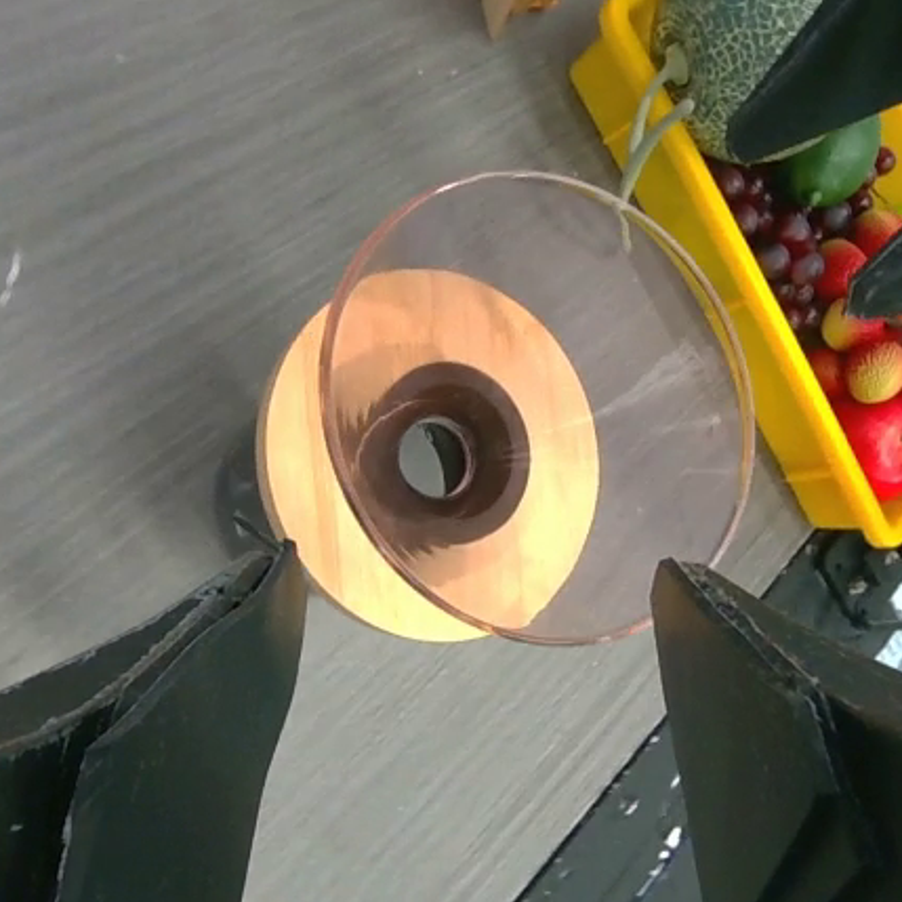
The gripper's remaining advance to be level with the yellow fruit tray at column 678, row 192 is 0.349 meters.
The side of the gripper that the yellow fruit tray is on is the right.
